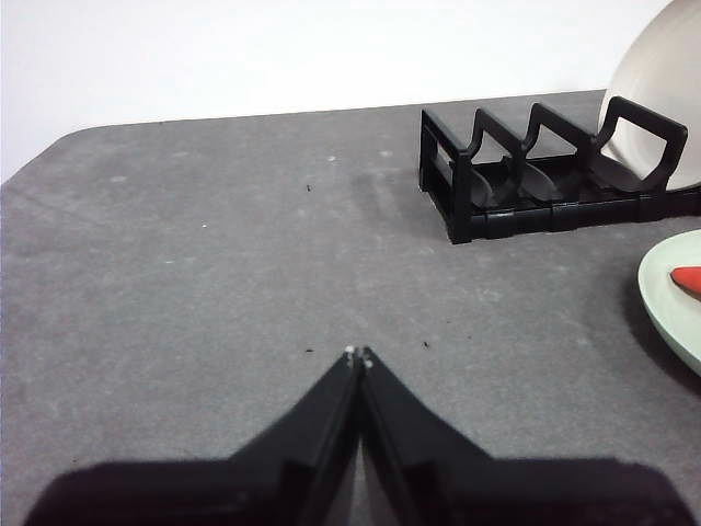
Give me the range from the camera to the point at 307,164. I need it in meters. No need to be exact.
0.56 meters
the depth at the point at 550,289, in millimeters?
347 millimeters
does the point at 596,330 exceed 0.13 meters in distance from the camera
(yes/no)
Yes
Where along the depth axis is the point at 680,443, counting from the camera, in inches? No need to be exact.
9 inches
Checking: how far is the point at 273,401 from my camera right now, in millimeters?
272 millimeters
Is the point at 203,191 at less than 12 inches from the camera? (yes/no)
No
